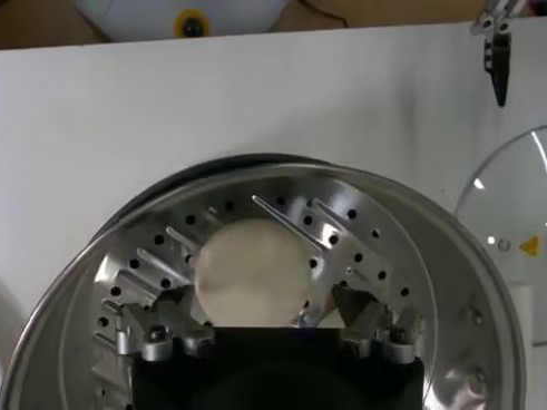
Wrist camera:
Tell me if the spot at 302,20 is beyond 2200 mm from the camera. Answer in JSON.

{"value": false}

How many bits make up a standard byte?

Eight bits

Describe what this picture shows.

A gripper reaches into a round metal pot or steamer with a perforated bottom, where a pale round item sits, on a white surface.

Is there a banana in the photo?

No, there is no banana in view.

Which is farther out, the spot at 474,26 or the point at 378,251? Answer in JSON.

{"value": "spot at 474,26"}

How much farther off is the spot at 148,27 than the spot at 351,177? Measure in millimeters. Answer in JSON.

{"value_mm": 606}

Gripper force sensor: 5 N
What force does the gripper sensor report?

5 N

